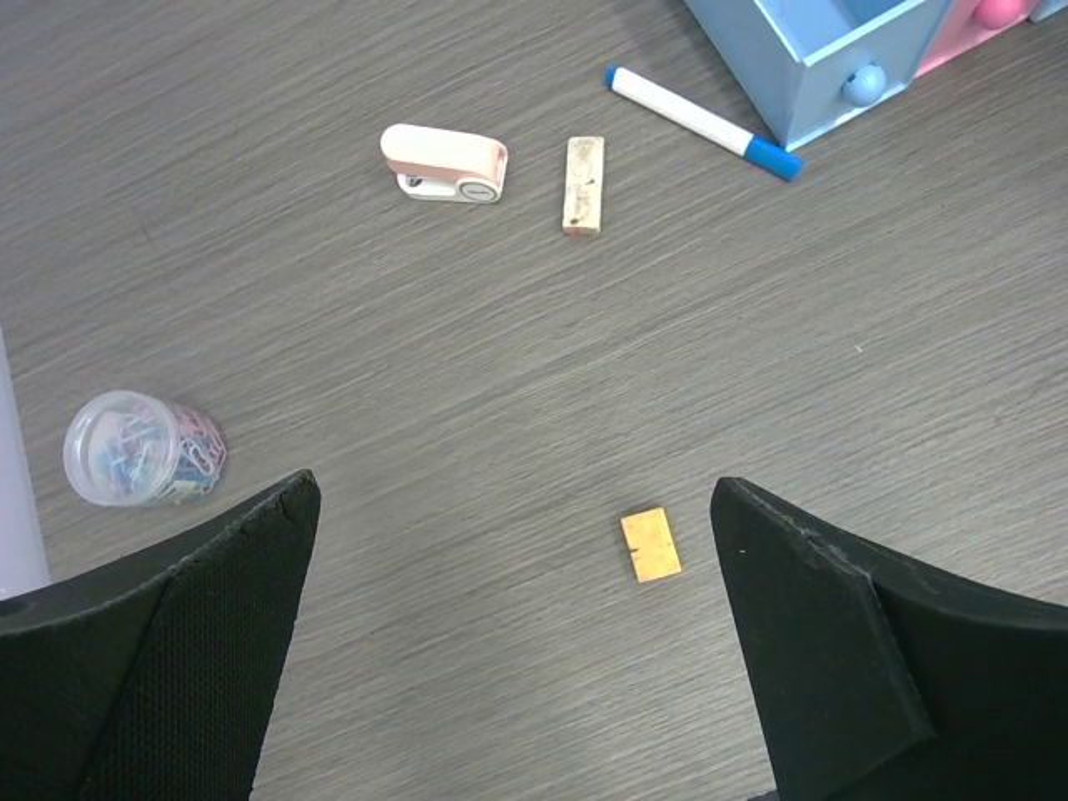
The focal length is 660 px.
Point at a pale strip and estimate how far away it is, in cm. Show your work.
Pixel: (583, 186)
Endpoints: (581, 235), (586, 138)
Size in pixels = sqrt((586 - 581)**2 + (235 - 138)**2) = 97 px
Physical size ~ 5.5 cm
Depth = focal length * physical size / size in pixels = 660 * 5.5 / 97 = 37.4 cm
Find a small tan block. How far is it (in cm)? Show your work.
Pixel: (651, 544)
Endpoints: (641, 511), (660, 578)
Size in pixels = sqrt((660 - 641)**2 + (578 - 511)**2) = 70 px
Physical size ~ 3.3 cm
Depth = focal length * physical size / size in pixels = 660 * 3.3 / 70 = 31.1 cm
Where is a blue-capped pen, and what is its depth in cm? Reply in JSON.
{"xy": [701, 122], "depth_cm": 35.7}
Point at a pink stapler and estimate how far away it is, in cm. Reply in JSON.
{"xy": [446, 164], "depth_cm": 34.7}
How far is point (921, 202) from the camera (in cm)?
33.7
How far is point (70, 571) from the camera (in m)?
0.379
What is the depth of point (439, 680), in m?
0.335
